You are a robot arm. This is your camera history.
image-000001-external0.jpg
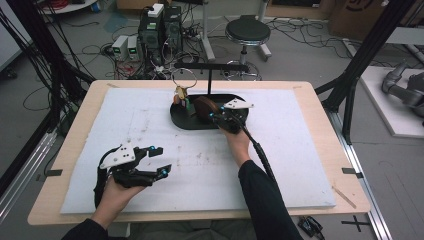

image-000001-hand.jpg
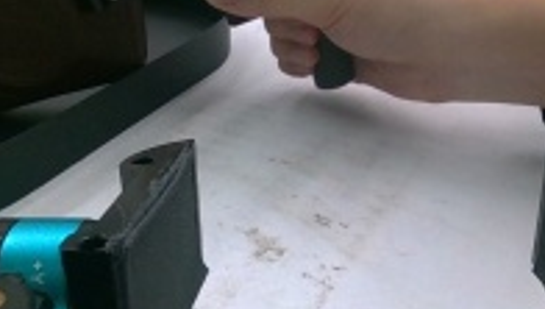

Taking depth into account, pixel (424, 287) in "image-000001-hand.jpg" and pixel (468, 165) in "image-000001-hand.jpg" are 99 mm apart.
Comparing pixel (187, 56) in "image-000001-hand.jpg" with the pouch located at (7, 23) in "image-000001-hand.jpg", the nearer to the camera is the pouch located at (7, 23) in "image-000001-hand.jpg".
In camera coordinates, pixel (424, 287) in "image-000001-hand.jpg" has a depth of 234 mm.
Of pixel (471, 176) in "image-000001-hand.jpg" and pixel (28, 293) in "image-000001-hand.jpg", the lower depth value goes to pixel (28, 293) in "image-000001-hand.jpg".
